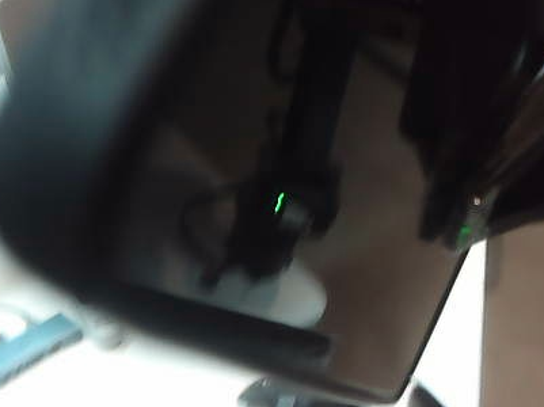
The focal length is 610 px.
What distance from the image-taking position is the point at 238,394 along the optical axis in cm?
62.0

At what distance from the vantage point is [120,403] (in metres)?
0.620

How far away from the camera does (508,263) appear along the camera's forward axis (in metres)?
2.077

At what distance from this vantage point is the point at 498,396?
1.595 m

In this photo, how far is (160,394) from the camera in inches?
24.70

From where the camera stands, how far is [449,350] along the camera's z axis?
2.135 feet

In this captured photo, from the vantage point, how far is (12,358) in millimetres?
668

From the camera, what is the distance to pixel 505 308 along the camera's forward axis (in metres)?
1.884

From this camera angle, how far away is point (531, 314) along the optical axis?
185.7 centimetres
